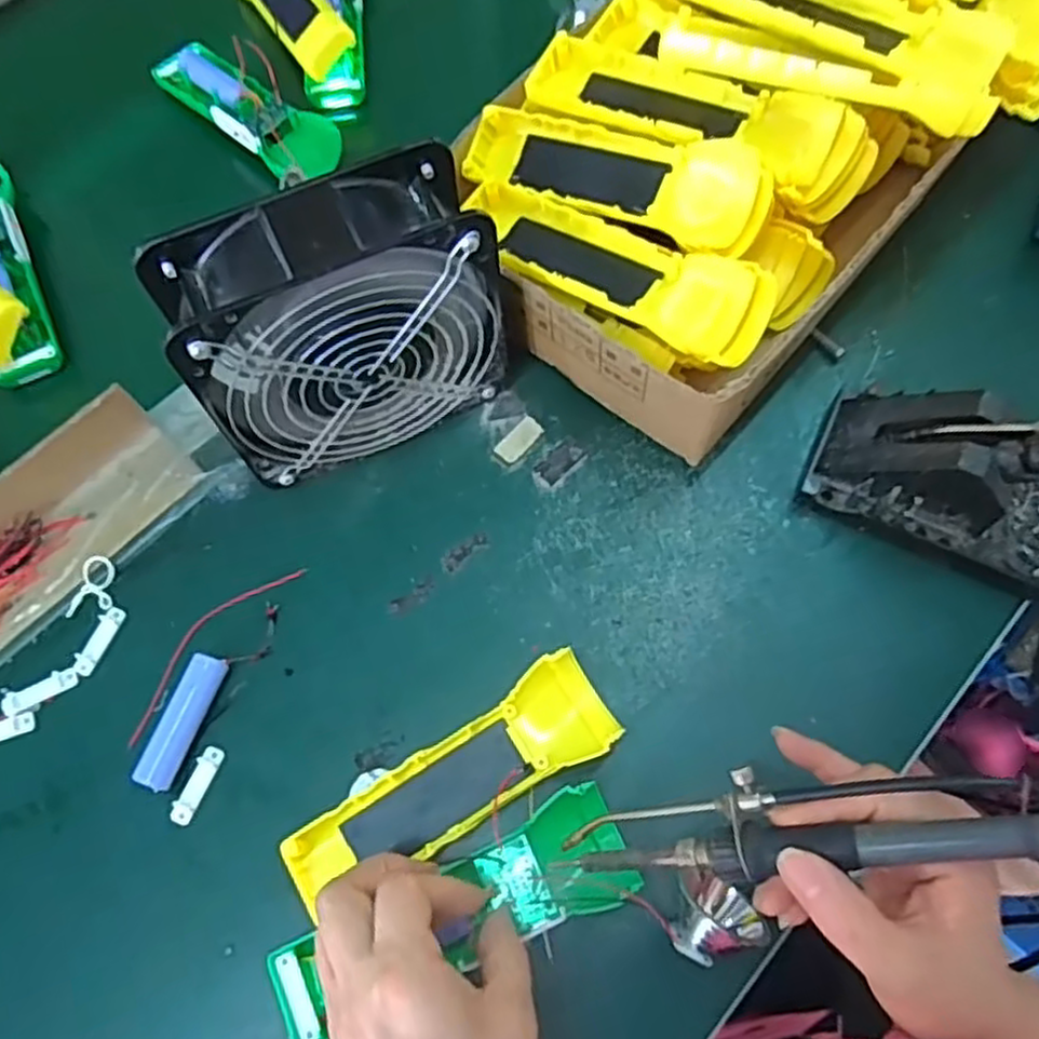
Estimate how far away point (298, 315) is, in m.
0.376
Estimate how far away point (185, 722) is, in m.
0.389
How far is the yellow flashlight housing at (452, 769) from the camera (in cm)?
38.5
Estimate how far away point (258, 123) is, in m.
0.549
